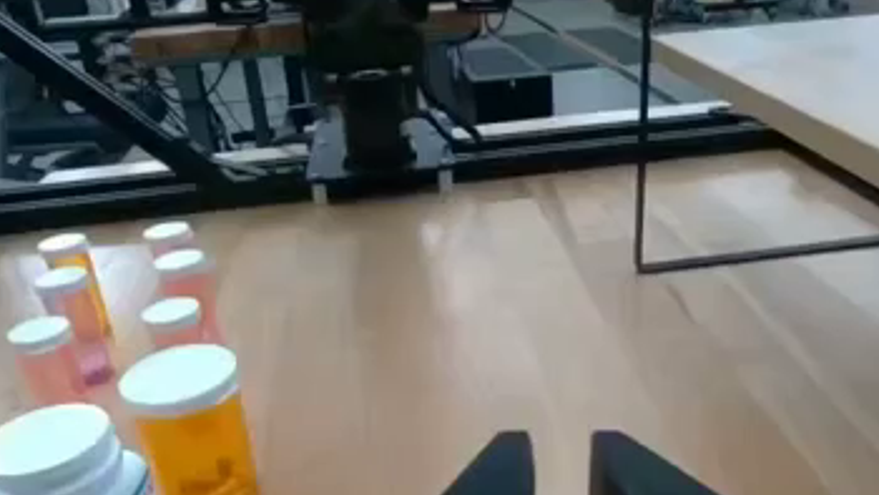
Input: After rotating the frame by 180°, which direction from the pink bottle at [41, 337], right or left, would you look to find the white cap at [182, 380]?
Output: left
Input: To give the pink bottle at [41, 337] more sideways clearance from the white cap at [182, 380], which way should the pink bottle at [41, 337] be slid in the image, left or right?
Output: left
